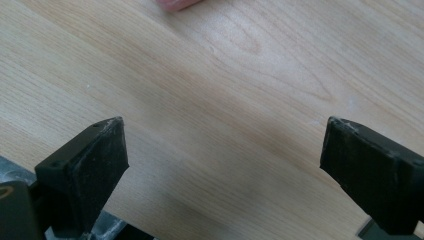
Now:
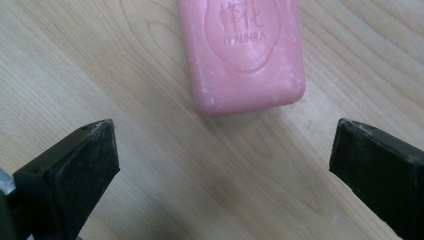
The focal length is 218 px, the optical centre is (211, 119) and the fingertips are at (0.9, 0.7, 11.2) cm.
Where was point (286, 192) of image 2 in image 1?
[287, 86]
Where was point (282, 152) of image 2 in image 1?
[270, 40]
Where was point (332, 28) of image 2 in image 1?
out of view
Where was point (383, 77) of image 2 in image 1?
out of view
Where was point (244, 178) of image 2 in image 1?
[237, 82]
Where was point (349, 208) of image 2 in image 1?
[363, 87]
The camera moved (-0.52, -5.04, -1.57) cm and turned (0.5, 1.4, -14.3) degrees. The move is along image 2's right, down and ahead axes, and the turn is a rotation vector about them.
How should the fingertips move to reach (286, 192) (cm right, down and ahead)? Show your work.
Match in image 1: (287, 86)
Lens distortion: small
Corrected for the turn = (287, 86) rotated by (-0.5, -1.4, 14.3) degrees = (287, 107)
Parallax in y = 107 − 192 = -85 px
Pixels from centre = 107 − 119 = -12 px
Depth = (focal length × move down − pixels from centre × move ahead) ÷ parallax = (218 × (-5.04) − (-12) × (-1.57)) ÷ (-85) = (-1098.72 − 18.84) ÷ (-85) = -1117.56 ÷ (-85) = 13.1 cm
Right of the camera = (x − centre x) × depth ÷ focal length = (286 − 211) × 13.1 ÷ 218 = 4.5 cm
Down from the camera = (y − centre y) × depth ÷ focal length = (192 − 119) × 13.1 ÷ 218 = 4.4 cm
From the fingertips = (right, down, depth) − fingertips = (4.5, 4.4, 13.1) − (0.9, 0.7, 11.2) = (3.6, 3.7, 1.9) cm
Between the fingers? no
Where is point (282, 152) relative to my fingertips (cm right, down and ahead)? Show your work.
Match in image 1: (270, 40)
Lens distortion: small
Corrected for the turn = (270, 40) rotated by (-0.5, -1.4, 14.3) degrees = (281, 59)
Parallax in y = 59 − 152 = -93 px
Pixels from centre = 59 − 119 = -60 px
Depth = (focal length × move down − pixels from centre × move ahead) ÷ parallax = (218 × (-5.04) − (-60) × (-1.57)) ÷ (-93) = (-1098.72 − 94.2) ÷ (-93) = -1192.92 ÷ (-93) = 12.8 cm
Right of the camera = (x − centre x) × depth ÷ focal length = (282 − 211) × 12.8 ÷ 218 = 4.2 cm
Down from the camera = (y − centre y) × depth ÷ focal length = (152 − 119) × 12.8 ÷ 218 = 1.9 cm
From the fingertips = (right, down, depth) − fingertips = (4.2, 1.9, 12.8) − (0.9, 0.7, 11.2) = (3.3, 1.2, 1.6) cm
Between the fingers? maybe
